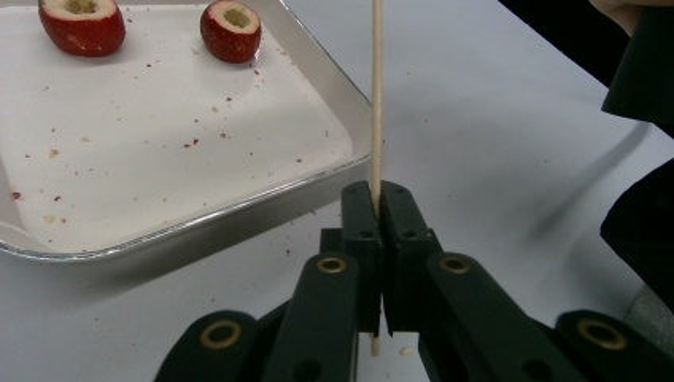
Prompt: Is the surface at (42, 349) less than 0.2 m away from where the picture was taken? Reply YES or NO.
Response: YES

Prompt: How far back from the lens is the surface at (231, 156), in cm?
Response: It's 15 cm away.

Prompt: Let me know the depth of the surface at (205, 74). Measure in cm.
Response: It's 17 cm away.

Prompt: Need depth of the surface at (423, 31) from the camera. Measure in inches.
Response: I'd say 11 in.

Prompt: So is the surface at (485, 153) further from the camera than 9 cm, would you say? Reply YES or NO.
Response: YES

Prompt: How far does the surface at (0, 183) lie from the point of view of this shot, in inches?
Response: Looks like 4 in.

